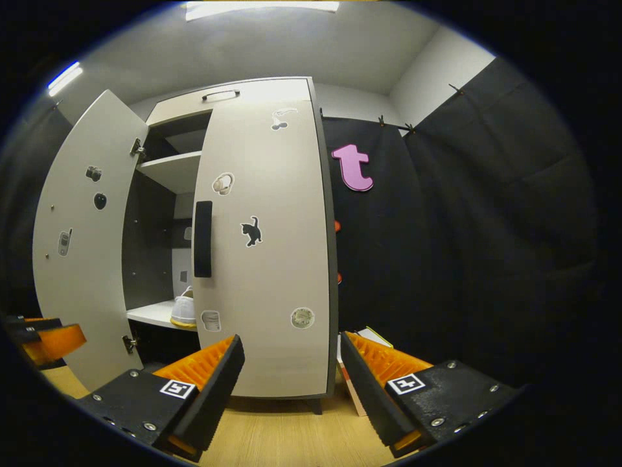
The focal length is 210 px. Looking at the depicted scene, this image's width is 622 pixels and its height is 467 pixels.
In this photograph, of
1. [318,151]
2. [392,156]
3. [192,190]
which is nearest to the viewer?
[318,151]

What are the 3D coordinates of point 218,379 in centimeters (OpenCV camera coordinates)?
(-4.8, 9.1, 7.8)

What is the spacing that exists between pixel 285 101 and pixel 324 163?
0.252m

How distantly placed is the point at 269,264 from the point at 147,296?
1.485ft

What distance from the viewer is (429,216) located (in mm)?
935

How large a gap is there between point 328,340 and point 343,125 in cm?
116.4

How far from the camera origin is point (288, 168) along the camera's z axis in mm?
396

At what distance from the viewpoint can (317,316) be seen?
1.179ft

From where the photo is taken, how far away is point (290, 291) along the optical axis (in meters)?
0.360

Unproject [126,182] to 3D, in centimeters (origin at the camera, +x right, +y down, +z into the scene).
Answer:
(-47.5, -15.9, 36.4)

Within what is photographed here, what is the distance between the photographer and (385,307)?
83.2cm

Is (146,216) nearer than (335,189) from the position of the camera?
Yes

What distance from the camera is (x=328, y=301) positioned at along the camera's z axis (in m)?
0.366

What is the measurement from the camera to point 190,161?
1.524 ft

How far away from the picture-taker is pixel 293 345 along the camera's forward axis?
0.346 metres

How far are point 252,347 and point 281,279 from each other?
0.562 ft

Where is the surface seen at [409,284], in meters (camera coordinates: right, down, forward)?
(0.465, 0.261, 0.863)

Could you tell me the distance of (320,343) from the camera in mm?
352

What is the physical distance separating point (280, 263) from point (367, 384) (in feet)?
0.991

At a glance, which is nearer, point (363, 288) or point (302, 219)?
point (302, 219)

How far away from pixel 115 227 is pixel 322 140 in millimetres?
547

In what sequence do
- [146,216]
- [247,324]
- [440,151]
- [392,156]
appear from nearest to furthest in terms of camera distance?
1. [247,324]
2. [146,216]
3. [440,151]
4. [392,156]

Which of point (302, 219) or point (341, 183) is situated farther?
point (341, 183)
